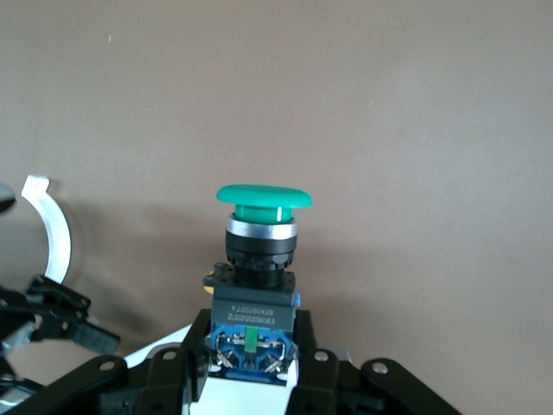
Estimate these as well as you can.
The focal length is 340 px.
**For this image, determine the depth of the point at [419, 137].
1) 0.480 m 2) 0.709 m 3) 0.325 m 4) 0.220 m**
3)

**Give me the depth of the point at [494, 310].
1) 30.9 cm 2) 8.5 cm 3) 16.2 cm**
1)

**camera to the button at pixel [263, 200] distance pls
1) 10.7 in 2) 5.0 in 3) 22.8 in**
2)

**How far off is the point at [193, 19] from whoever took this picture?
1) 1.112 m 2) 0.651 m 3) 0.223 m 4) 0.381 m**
4)

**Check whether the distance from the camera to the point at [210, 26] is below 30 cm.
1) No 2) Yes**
1)

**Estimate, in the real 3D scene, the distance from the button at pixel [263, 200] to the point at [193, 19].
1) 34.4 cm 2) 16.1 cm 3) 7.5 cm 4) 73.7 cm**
1)

